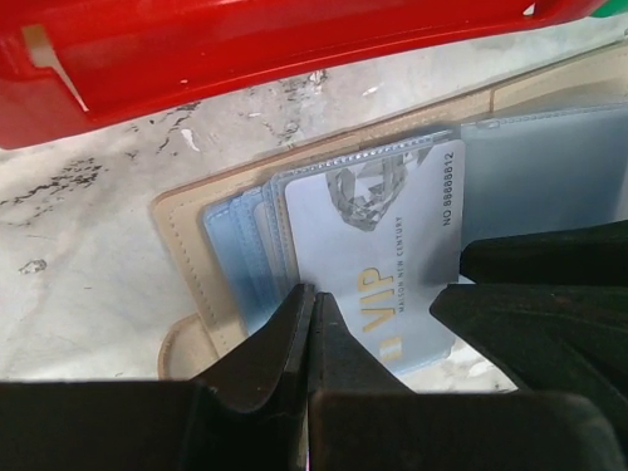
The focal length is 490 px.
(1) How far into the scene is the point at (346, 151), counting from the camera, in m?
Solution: roughly 0.141 m
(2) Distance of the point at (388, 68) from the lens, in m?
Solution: roughly 0.133 m
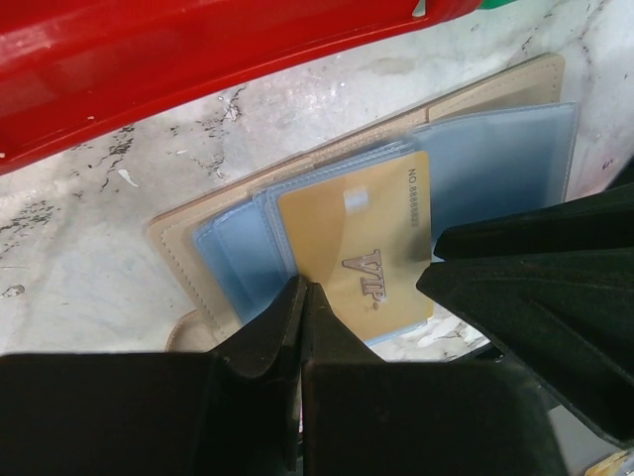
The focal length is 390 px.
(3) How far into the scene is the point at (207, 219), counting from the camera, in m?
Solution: roughly 0.128 m
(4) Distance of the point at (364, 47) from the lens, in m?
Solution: roughly 0.118 m
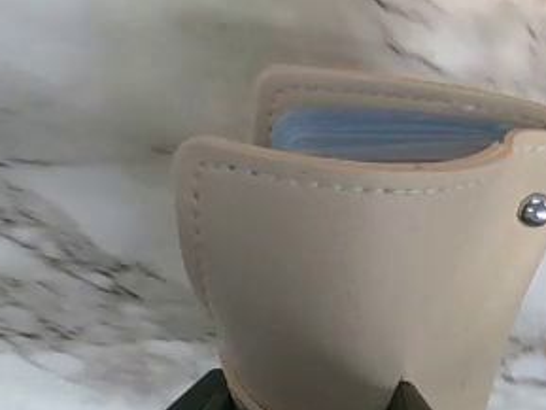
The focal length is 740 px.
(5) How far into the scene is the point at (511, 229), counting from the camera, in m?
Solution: roughly 0.128 m
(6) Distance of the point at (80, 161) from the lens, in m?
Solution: roughly 0.182 m
